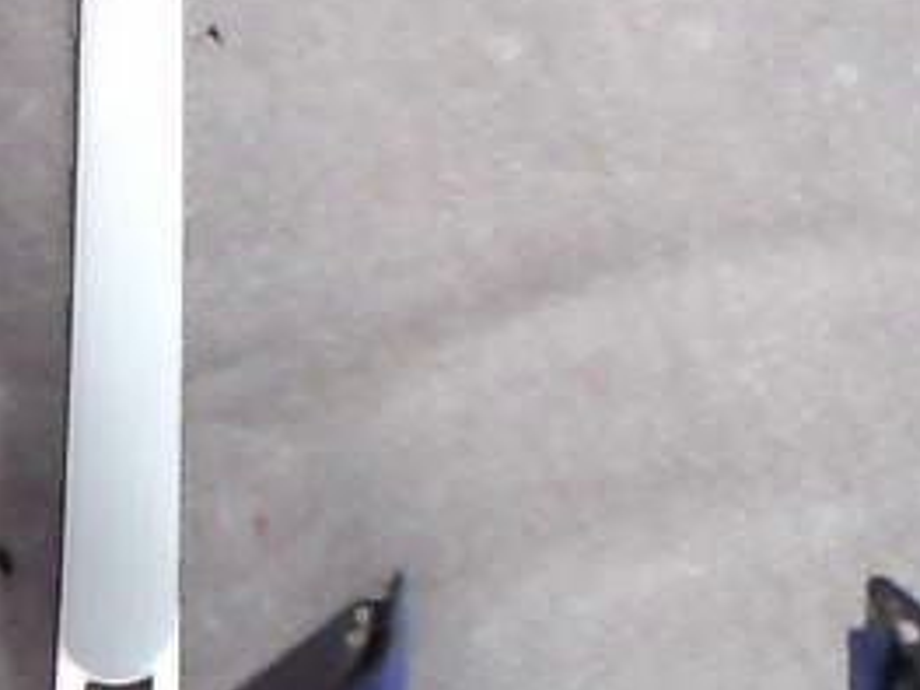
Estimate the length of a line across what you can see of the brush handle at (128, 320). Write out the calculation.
Actual size ≈ 1.8 cm
Edges: (73, 319), (178, 321)
Size in the image = sqrt((178 - 73)^2 + (321 - 319)^2) = 105 px
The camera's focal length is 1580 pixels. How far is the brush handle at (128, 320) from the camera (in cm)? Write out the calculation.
Distance = focal length * actual size / size in the image = 1580 * 1.8 / 105 = 27.1 cm
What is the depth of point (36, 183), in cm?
30.5
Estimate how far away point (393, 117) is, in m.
0.342
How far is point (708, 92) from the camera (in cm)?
37.7
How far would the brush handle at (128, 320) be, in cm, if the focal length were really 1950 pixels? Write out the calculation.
Distance = focal length * actual size / size in the image = 1950 * 1.8 / 105 = 33.4 cm
